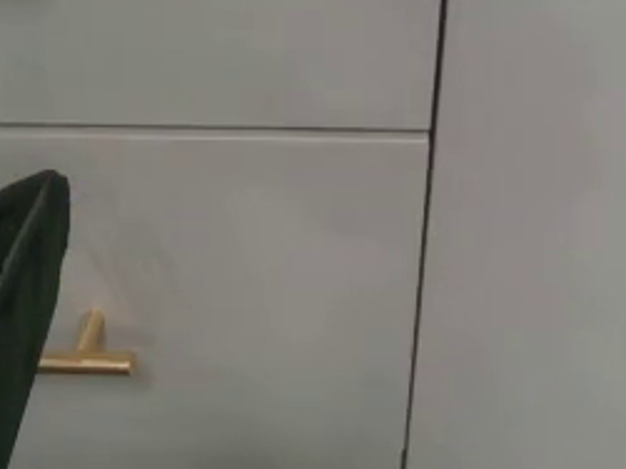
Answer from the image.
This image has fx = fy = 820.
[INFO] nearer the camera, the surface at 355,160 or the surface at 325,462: The surface at 355,160.
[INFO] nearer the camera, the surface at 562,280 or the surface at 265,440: The surface at 562,280.
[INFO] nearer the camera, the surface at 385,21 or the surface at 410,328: The surface at 385,21.
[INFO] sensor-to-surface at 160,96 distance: 325 millimeters.
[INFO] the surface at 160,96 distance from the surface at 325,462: 298 millimeters.
